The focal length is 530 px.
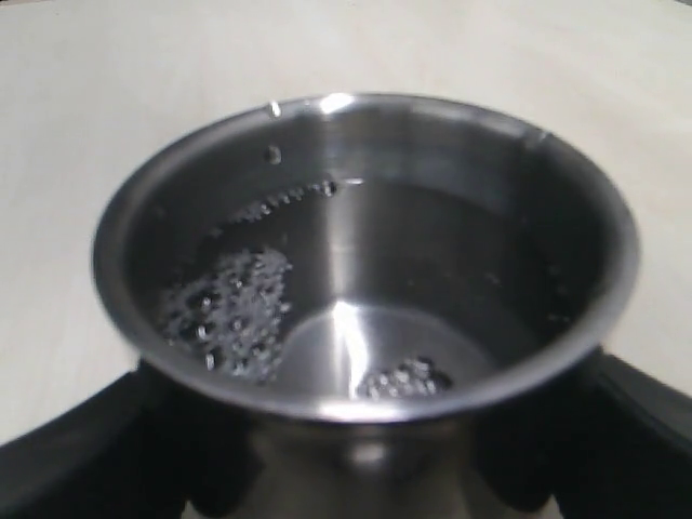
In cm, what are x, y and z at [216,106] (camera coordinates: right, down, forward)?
(-7.4, -7.6, 30.8)

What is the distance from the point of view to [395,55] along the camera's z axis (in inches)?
14.30

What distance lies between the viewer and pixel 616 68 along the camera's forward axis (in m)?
0.34

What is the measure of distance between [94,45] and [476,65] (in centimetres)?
27.3

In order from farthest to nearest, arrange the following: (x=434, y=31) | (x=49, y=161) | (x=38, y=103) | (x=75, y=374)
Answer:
(x=434, y=31)
(x=38, y=103)
(x=49, y=161)
(x=75, y=374)

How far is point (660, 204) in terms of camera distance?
0.730 ft

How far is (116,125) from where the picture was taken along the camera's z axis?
0.29 metres

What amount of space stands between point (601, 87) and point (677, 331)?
0.630 ft

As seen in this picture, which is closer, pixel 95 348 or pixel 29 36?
pixel 95 348

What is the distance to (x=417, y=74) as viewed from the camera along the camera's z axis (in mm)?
337

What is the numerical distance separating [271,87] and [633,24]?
0.902ft

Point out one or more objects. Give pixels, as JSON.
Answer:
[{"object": "cup", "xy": [357, 130]}]

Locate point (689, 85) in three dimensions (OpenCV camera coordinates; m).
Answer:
(0.200, -0.089, 0.312)

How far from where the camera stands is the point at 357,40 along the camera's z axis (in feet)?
1.27

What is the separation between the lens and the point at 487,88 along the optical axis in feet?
1.04

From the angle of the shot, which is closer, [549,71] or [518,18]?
[549,71]

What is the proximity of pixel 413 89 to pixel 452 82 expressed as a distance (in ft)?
0.08

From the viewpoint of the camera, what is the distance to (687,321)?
0.566ft
